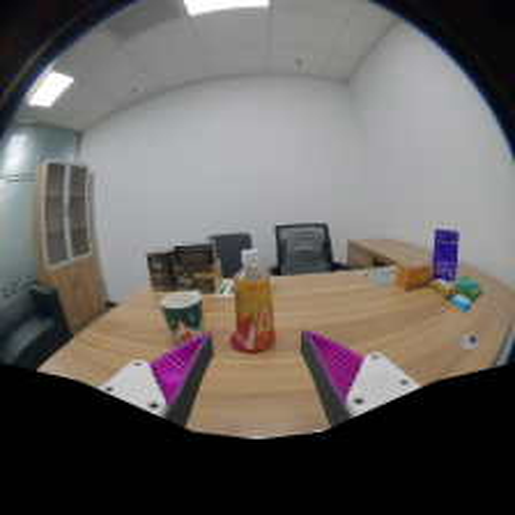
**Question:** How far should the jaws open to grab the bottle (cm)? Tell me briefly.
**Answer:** I'd say 6.4 cm.

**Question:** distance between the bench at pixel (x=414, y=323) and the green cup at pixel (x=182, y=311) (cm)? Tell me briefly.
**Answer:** Around 51.7 cm.

